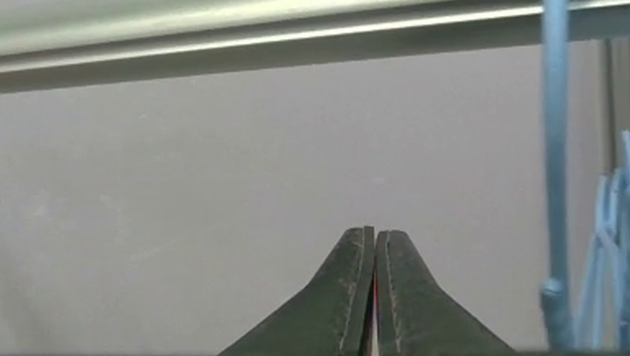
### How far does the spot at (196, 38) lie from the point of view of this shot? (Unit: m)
0.15 m.

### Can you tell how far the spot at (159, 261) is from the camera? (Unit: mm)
528 mm.

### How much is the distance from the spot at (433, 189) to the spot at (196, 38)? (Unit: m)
0.41 m.

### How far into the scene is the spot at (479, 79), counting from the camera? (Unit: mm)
514 mm.

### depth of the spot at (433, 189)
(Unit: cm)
54 cm.

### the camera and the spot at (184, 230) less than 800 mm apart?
Yes.

